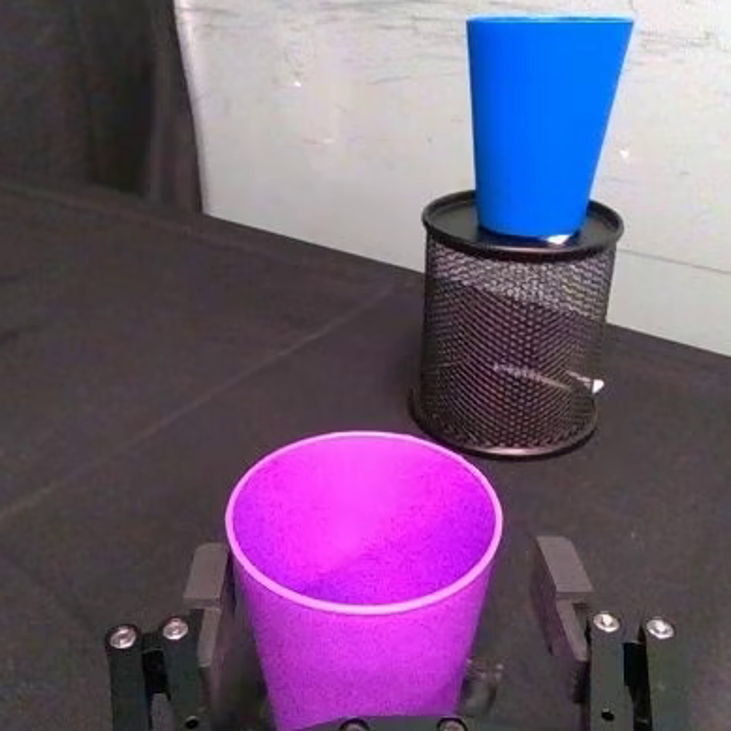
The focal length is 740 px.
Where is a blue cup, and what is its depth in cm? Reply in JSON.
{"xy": [542, 72], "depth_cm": 26.6}
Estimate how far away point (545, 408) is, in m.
0.317
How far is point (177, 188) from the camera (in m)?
1.050
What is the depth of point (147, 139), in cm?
100.5
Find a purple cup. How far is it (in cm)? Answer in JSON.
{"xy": [361, 532], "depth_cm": 21.1}
